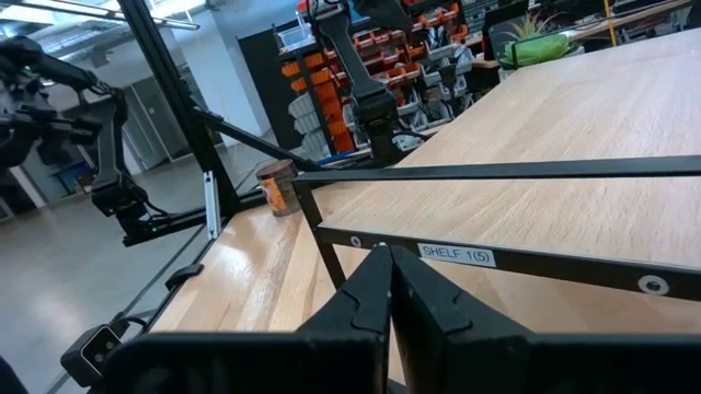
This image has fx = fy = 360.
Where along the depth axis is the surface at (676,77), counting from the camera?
Approximately 26.5 centimetres.
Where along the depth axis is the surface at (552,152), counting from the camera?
Approximately 21.9 centimetres.
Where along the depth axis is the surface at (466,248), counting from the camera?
Approximately 15.8 centimetres.
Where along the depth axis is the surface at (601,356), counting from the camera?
Approximately 3.4 centimetres.
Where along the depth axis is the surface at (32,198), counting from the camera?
Approximately 495.2 centimetres.
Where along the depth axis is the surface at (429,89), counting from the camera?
Approximately 255.9 centimetres.
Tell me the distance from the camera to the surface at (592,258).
Approximately 12.6 centimetres.
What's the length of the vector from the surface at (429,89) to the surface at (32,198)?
Approximately 568.1 centimetres.
